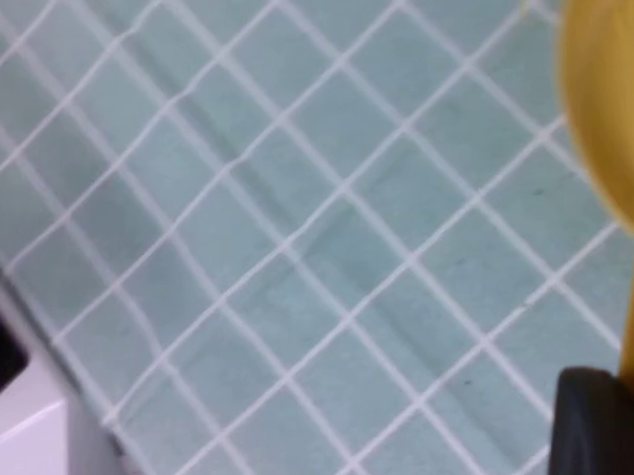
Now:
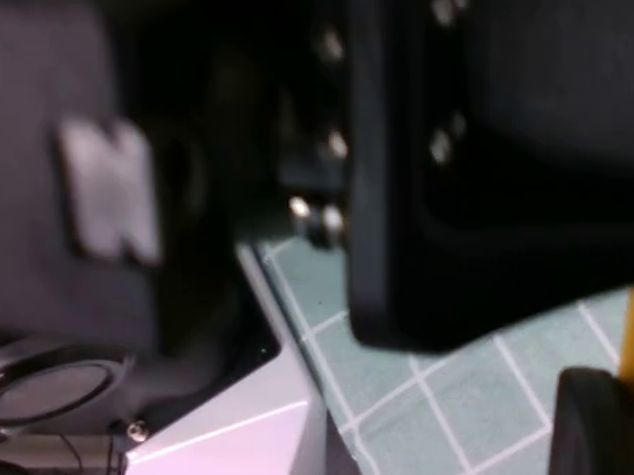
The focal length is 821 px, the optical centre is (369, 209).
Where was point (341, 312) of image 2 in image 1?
[84, 310]
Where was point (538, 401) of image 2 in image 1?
[270, 354]
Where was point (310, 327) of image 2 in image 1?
[57, 331]
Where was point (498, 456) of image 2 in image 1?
[243, 414]
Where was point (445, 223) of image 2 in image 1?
out of view
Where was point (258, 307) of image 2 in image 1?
[2, 322]
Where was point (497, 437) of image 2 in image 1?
[239, 396]
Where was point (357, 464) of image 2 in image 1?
[122, 451]
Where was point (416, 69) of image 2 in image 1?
out of view
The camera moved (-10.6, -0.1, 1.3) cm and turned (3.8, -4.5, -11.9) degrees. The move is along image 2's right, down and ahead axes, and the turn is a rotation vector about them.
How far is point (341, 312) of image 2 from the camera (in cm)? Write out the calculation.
Same point in image 1: (84, 310)
Lens distortion: small
Without the rotation = (84, 310) rotated by (-3.8, 4.5, 11.9) degrees = (132, 309)
Disparity in x = 132 − 341 = -209 px
Pixels from centre = 132 − 369 = -237 px
Depth = (focal length × move right − pixels from centre × move ahead) ÷ disparity = (821 × (-10.6) − (-237) × 1.3) ÷ (-209) = (-8702.6 − (-308.1)) ÷ (-209) = -8394.5 ÷ (-209) = 40.2 cm
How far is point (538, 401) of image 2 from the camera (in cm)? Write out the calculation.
Same point in image 1: (270, 354)
Lens distortion: small
Without the rotation = (270, 354) rotated by (-3.8, 4.5, 11.9) degrees = (300, 392)
Disparity in x = 300 − 538 = -238 px
Pixels from centre = 300 − 369 = -69 px
Depth = (focal length × move right − pixels from centre × move ahead) ÷ disparity = (821 × (-10.6) − (-69) × 1.3) ÷ (-238) = (-8702.6 − (-89.7)) ÷ (-238) = -8612.9 ÷ (-238) = 36.2 cm
